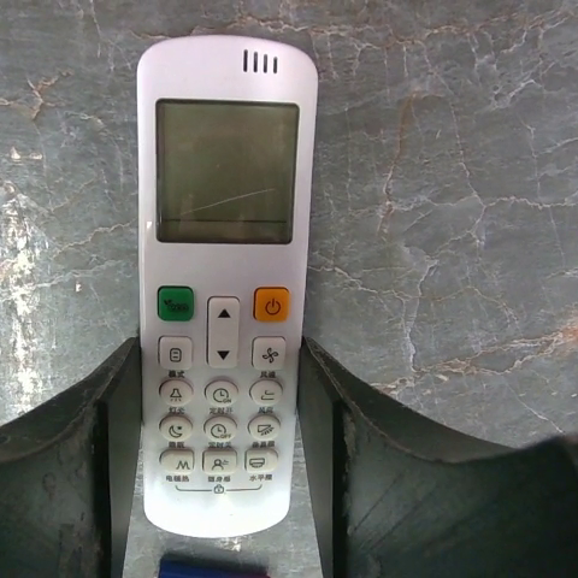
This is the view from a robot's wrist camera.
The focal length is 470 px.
[request] i wonder if the white remote control at (223, 277) is wider than 19 mm
Yes or no?
[reply] yes
[request] How long do you think the white remote control at (223, 277) is? Answer in millimeters. Roughly is fine.
[reply] 145
